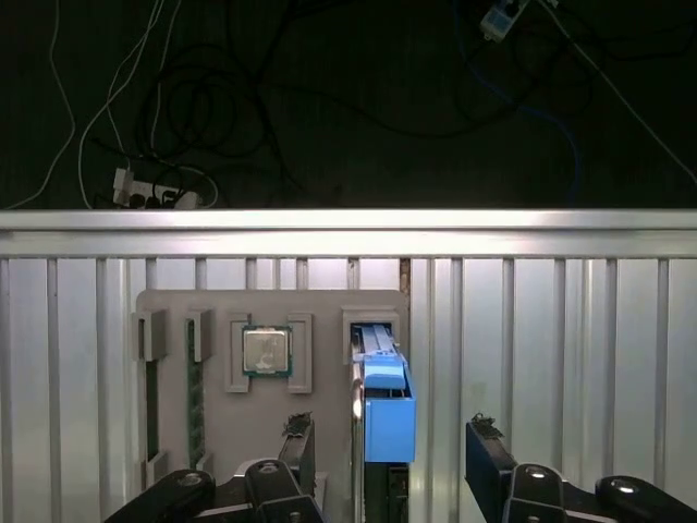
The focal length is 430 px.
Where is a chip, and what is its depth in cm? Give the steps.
Location: (265, 350)
Edge pixels: (243, 351), (290, 351)
Size in pixels = 290 − 243 = 47 px
Physical size ≈ 3.5 cm
Distance = focal length × physical size ÷ size in pixels = 430 × 3.5 ÷ 47 = 32.0 cm
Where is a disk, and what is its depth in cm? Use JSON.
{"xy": [386, 405], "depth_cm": 17.5}
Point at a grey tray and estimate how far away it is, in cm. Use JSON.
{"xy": [327, 308], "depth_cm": 32.6}
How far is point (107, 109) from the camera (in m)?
1.174
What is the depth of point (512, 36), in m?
1.131
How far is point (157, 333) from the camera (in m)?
0.314
